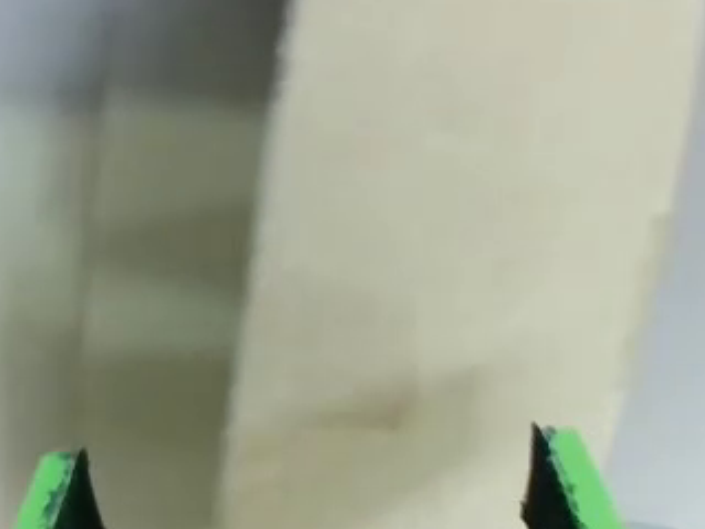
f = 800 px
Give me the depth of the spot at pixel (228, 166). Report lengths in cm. That's 25.1 cm.
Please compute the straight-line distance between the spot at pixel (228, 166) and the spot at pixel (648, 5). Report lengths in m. I get 0.138 m.
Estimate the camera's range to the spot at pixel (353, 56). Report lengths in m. Estimated at 0.124 m.
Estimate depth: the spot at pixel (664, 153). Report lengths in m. Approximately 0.185 m.
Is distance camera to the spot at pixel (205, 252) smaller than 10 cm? No.
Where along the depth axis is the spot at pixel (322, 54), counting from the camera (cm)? 12.0 cm.
